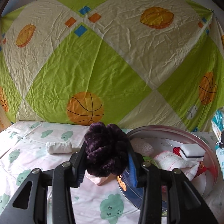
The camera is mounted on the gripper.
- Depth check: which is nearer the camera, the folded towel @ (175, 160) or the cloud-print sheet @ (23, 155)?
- the folded towel
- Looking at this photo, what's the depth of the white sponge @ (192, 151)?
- 17.3 centimeters
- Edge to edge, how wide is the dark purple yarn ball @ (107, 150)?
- 4.2 centimeters
